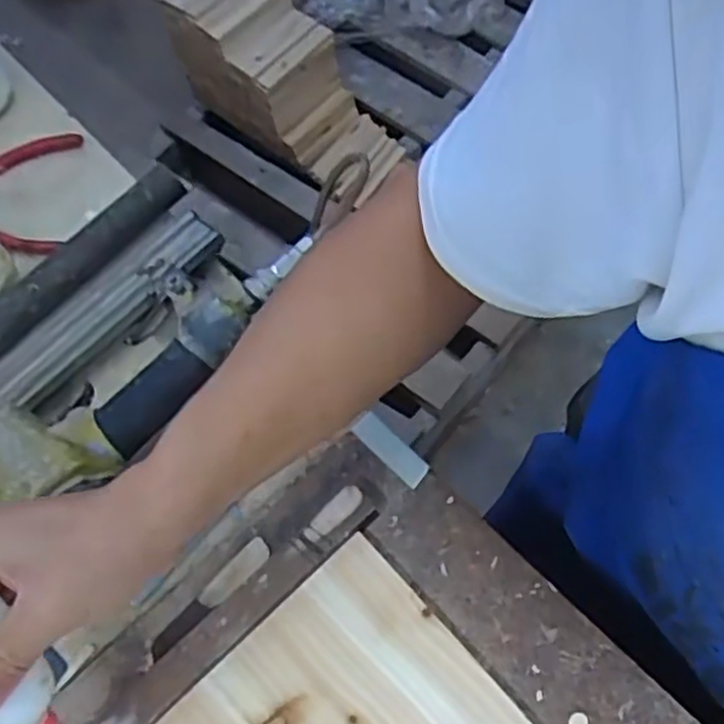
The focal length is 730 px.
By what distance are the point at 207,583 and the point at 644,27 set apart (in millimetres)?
408

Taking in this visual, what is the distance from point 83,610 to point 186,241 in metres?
0.304

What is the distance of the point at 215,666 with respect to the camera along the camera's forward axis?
1.492 ft

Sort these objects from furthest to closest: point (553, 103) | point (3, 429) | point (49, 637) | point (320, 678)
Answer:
point (3, 429) → point (320, 678) → point (49, 637) → point (553, 103)

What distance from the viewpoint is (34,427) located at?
1.676 feet

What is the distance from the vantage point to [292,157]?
55.42 inches

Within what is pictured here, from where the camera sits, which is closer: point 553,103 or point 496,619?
point 553,103

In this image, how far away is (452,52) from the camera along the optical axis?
4.983 feet

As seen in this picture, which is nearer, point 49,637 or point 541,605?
point 49,637

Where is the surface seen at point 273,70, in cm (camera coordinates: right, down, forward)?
(-12.0, -44.8, 132.5)

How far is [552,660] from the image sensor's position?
0.425 m

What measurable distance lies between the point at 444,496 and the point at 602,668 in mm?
155

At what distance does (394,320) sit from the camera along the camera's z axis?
0.421m

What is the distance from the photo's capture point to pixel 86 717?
1.549 ft

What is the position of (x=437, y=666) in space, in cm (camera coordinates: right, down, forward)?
(4.9, 19.4, 43.2)

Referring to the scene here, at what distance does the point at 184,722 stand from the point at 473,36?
1.406 meters

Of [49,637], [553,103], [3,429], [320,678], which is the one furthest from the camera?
[3,429]

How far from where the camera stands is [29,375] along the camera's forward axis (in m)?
0.573

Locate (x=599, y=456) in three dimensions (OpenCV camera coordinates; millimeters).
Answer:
(187, 75, 537)

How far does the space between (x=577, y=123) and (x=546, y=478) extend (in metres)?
0.342

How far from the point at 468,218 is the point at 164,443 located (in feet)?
0.635

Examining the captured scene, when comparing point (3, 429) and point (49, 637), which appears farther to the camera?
point (3, 429)

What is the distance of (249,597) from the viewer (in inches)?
18.41
